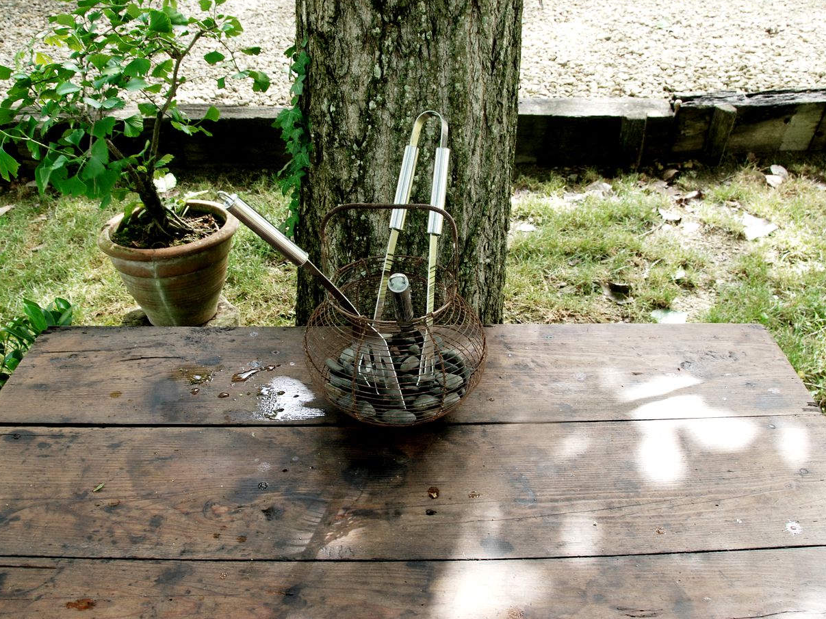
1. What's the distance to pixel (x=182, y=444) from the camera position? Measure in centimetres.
Roughly 113.9 cm
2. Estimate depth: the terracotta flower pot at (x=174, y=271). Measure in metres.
Roughly 1.732 m
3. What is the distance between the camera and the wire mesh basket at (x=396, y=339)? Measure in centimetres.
Roughly 114.3 cm
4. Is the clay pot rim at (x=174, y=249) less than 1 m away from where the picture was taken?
No
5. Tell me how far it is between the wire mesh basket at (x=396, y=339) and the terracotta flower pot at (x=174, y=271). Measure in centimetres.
Roughly 76.2 cm
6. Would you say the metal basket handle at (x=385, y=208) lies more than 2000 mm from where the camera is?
No
